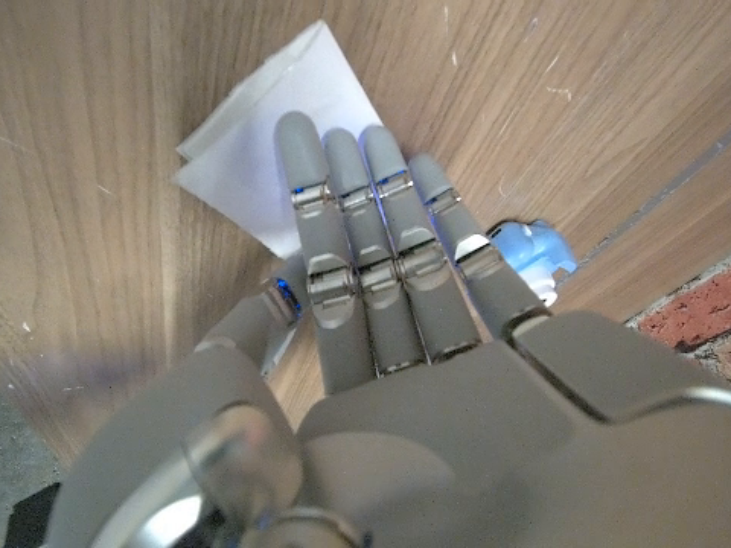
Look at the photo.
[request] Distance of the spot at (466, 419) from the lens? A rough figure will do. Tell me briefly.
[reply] Roughly 6 cm from the viewpoint.
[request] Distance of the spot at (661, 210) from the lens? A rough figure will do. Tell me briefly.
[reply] Roughly 31 cm from the viewpoint.
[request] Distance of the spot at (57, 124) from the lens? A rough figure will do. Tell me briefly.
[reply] Roughly 12 cm from the viewpoint.
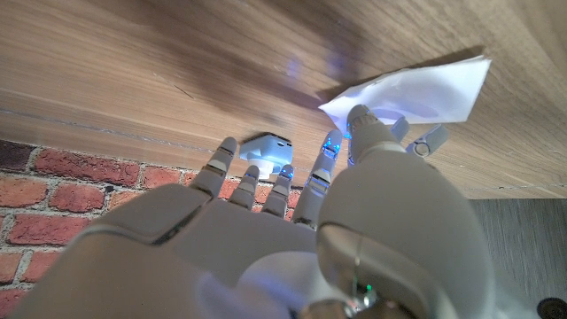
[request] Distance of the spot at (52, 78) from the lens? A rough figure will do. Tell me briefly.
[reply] Roughly 18 cm from the viewpoint.
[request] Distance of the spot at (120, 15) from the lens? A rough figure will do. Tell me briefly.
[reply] Roughly 11 cm from the viewpoint.
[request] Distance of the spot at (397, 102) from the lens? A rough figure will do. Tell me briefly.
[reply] Roughly 16 cm from the viewpoint.
